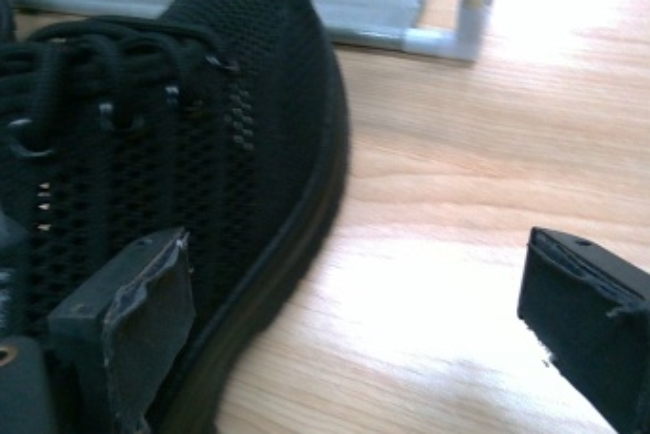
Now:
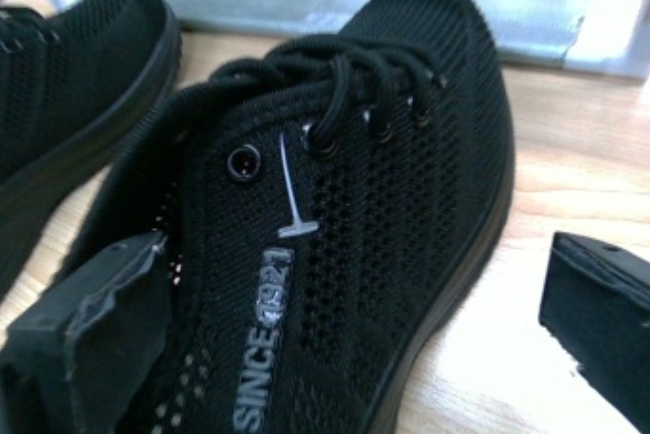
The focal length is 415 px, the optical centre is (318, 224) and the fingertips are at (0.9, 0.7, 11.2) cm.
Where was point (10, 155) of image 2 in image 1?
out of view
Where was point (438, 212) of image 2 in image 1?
[224, 209]
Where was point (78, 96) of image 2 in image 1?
out of view
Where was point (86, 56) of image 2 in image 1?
out of view
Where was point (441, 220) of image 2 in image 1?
[230, 218]
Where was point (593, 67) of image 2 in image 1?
[428, 49]
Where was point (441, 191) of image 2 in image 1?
[230, 186]
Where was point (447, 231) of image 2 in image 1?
[241, 228]
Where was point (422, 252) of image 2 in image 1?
[205, 254]
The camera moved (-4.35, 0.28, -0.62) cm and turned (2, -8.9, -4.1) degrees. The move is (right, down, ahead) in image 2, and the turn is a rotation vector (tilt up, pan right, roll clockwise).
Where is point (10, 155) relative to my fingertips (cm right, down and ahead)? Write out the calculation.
Match in image 1: out of view, so can't triangulate
Estimated depth ≈ 22.5 cm
Right of the camera ≈ -16.9 cm
Down from the camera ≈ -3.8 cm
Offset = (right, down, depth) - fingertips = (-16.9, -3.8, 22.5) - (0.9, 0.7, 11.2) = (-17.8, -4.5, 11.3) cm
Between the fingers? no
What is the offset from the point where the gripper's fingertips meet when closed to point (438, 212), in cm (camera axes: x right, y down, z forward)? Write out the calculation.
Match in image 1: (224, 209)
Lens distortion: small
With the camera's turn undone = (224, 209) rotated by (-2, 8.9, 4.1) degrees = (291, 219)
Parallax in x = 291 - 438 = -147 px
Pixels from centre = 291 - 318 = -27 px
Depth = (focal length * move right - pixels from centre * move ahead) / parallax = (415 * (-4.35) - (-27) * (-0.62)) / (-147) = (-1805.25 - 16.74) / (-147) = -1821.99 / (-147) = 12.4 cm
Right of the camera = (x - centre x) * depth / focal length = (438 - 318) * 12.4 / 415 = 3.6 cm
Down from the camera = (y - centre y) * depth / focal length = (212 - 224) * 12.4 / 415 = -0.4 cm
Offset = (right, down, depth) - fingertips = (3.6, -0.4, 12.4) - (0.9, 0.7, 11.2) = (2.7, -1.1, 1.2) cm
Between the fingers? maybe
